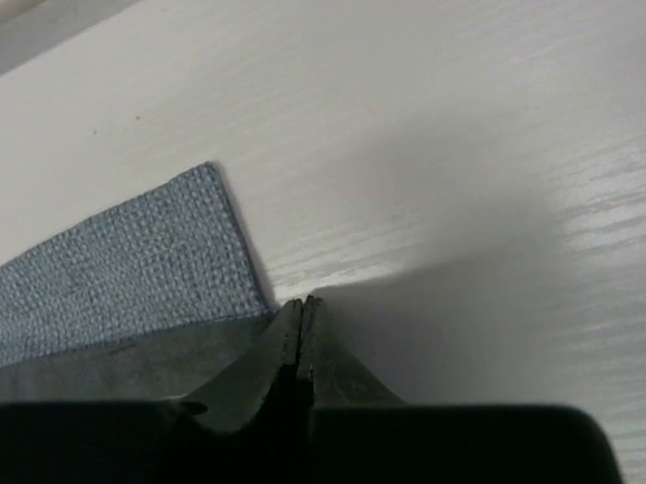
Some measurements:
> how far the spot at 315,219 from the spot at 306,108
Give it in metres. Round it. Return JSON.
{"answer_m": 0.03}
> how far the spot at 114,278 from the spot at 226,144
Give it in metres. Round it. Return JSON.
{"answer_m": 0.08}
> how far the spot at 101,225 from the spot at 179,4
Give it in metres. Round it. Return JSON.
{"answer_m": 0.09}
